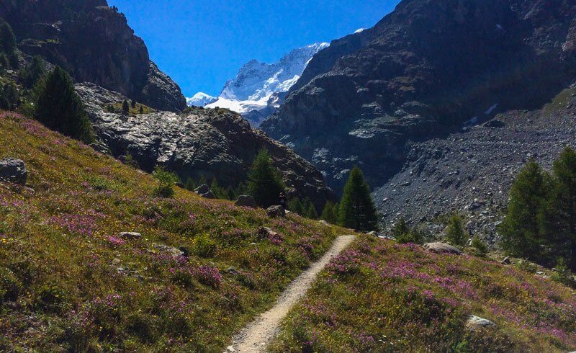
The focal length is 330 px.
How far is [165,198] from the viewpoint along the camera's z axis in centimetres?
2422

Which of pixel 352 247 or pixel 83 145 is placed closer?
pixel 352 247

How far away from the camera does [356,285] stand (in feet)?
56.3

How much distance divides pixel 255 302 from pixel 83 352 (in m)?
7.27

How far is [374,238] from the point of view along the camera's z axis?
105 feet

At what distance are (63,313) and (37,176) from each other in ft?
49.5

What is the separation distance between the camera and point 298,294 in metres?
15.6

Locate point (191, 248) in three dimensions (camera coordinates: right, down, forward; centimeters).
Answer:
(-505, 376, 1738)

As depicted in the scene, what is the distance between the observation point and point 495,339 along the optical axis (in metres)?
12.7

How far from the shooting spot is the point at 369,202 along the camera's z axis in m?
54.7

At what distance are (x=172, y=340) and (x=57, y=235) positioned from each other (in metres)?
6.40

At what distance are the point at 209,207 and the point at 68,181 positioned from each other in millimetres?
9336

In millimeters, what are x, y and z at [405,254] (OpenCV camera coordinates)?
(8966, 5950, 25188)

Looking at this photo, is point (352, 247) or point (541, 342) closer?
point (541, 342)

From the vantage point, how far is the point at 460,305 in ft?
49.6

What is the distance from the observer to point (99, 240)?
13.7 m

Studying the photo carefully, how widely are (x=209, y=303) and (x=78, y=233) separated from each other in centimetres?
632

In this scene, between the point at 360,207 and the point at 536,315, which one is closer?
the point at 536,315

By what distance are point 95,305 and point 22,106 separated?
236ft

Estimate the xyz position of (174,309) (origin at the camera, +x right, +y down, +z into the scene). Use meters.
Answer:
(-3.70, 4.34, 10.80)

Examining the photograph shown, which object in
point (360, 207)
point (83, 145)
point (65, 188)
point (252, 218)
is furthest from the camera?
point (360, 207)

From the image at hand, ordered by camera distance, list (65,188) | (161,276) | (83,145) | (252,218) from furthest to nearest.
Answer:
(83,145) → (252,218) → (65,188) → (161,276)

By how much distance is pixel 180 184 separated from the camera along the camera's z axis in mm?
49531
